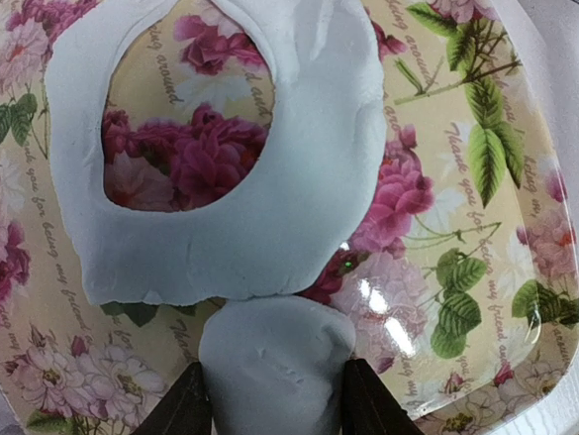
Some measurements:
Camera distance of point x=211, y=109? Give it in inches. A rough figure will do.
around 4 inches
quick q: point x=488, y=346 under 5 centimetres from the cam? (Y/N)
N
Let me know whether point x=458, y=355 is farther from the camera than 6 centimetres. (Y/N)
Y
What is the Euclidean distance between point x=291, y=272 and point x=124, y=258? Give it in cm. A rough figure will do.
around 5 centimetres
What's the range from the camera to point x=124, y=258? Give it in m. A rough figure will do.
around 0.08 metres
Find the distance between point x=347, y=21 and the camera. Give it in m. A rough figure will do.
around 0.09 metres
